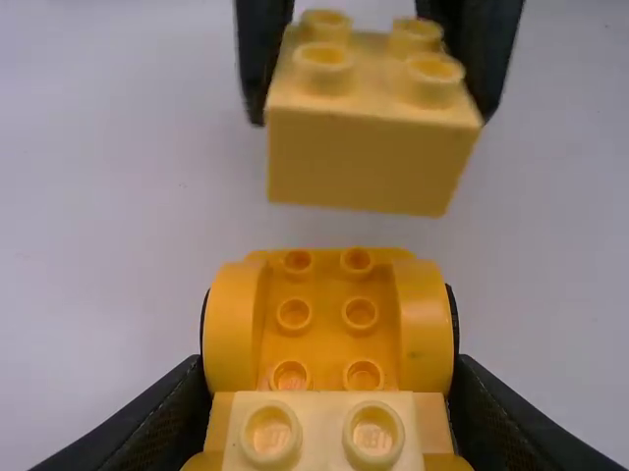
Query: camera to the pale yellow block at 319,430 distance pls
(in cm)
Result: 6.1 centimeters.
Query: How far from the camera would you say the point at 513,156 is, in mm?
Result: 164 millimeters.
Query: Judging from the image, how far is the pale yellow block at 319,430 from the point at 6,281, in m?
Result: 0.131 meters.
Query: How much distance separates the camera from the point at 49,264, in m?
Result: 0.136 meters.
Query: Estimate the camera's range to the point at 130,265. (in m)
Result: 0.134 meters.
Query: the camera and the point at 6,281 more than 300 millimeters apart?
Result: No.
